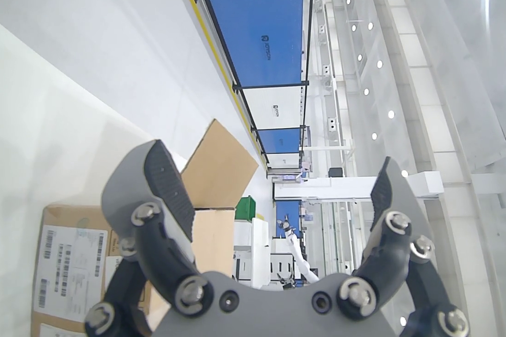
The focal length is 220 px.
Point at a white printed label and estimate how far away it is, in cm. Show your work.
Position in the image: (69, 274)
Edges: (64, 318), (75, 228)
Apparent size = sqrt((75 - 64)**2 + (318 - 228)**2) = 91 px
Actual size ~ 9.6 cm
Depth = focal length * actual size / apparent size = 220 * 9.6 / 91 = 23.2 cm
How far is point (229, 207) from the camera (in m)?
0.49
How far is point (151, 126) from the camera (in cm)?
146.5
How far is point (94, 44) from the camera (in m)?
1.01
